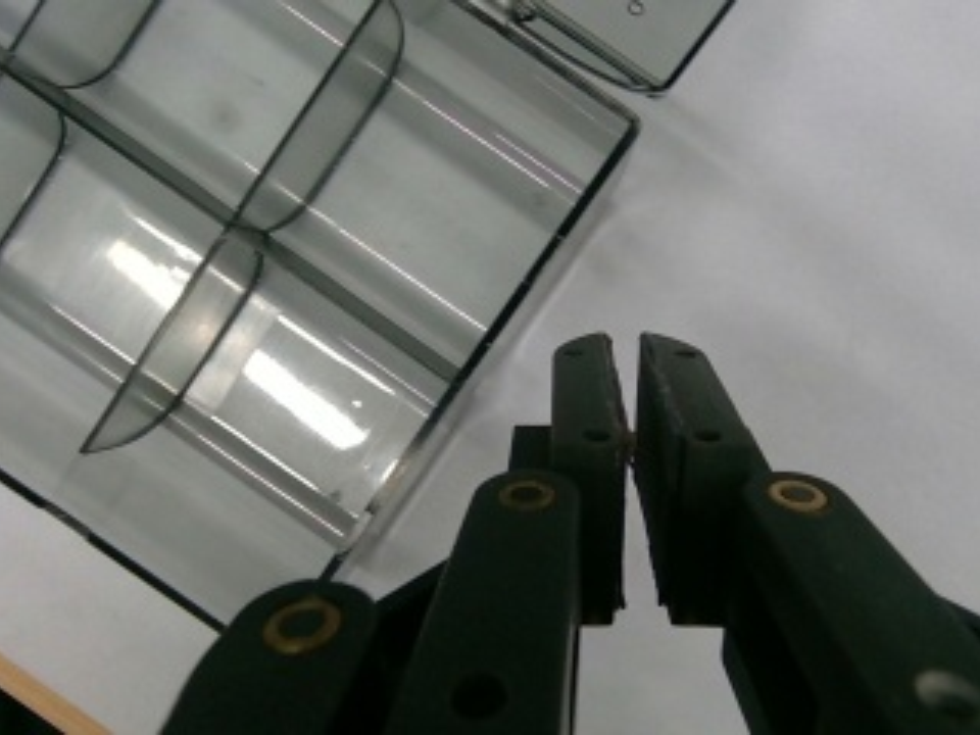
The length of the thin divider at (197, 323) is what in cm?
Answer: 6.4
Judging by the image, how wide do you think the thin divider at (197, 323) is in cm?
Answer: 1.3
